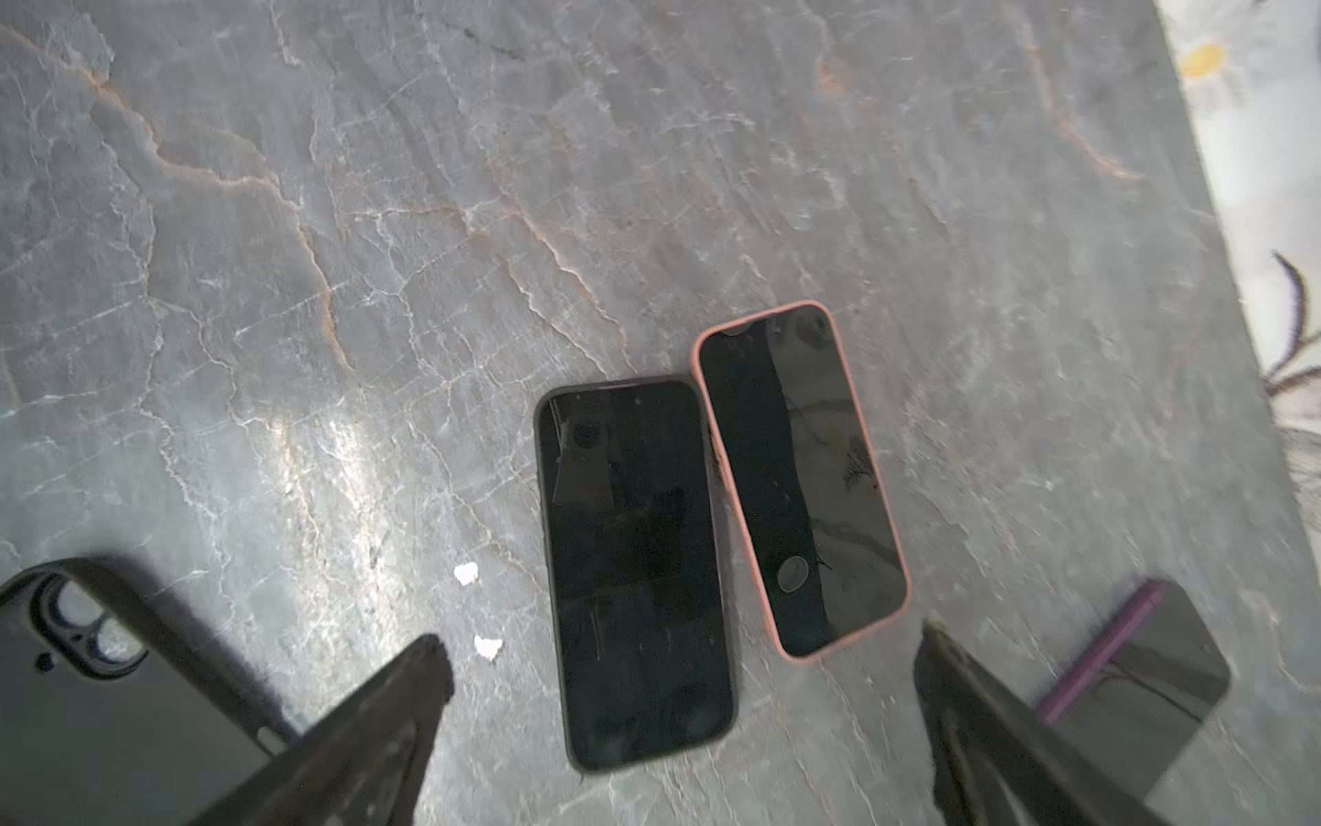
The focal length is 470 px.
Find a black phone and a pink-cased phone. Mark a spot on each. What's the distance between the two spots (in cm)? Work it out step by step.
Black phone: pixel (634, 572), depth ≈ 20.0 cm
Pink-cased phone: pixel (800, 479), depth ≈ 21.9 cm
Gap across the image ≈ 8.3 cm
Depth gap = 21.9 - 20.0 = 1.9 cm
Straight-line distance = √(gap across the image² + depth gap²) = √(8.3² + 1.9²) = 8.5 cm
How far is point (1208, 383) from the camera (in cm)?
29.9
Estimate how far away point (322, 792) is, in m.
0.065
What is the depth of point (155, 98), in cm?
18.3
